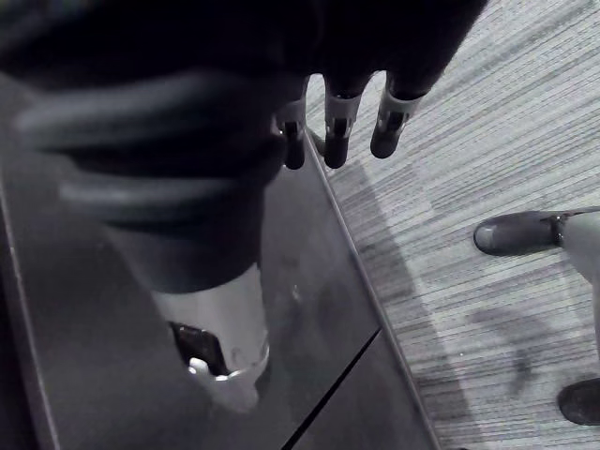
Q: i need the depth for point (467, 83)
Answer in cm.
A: 50.6 cm
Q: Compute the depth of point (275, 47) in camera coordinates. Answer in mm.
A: 48 mm
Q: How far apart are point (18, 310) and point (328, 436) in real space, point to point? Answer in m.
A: 0.191 m
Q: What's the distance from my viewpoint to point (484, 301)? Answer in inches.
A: 19.7 in
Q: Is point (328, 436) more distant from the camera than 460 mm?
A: nope
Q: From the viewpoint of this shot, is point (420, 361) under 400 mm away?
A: nope
